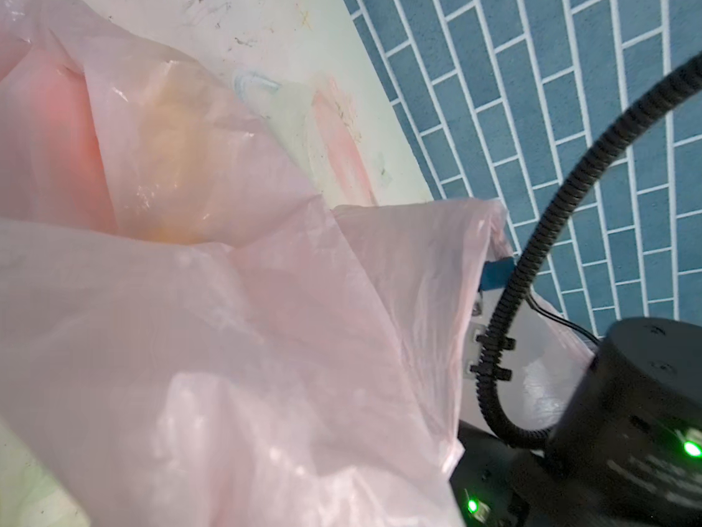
- What's the range from the camera to pixel 647,161?
- 713 mm
- What's farther from the viewpoint: pixel 464,85 or pixel 307,75?
- Pixel 464,85
- what depth is pixel 682,445 at
- 145 mm
- Would you say pixel 378,108 is behind pixel 542,190, depth-wise, from the camera's view?
- No
- I'd like to know the distance between pixel 378,108 and pixel 503,7.
- 171 mm
- distance camera pixel 503,7
- 613 mm
- What's the straight distance from pixel 647,161 over to pixel 682,445?
- 668 mm
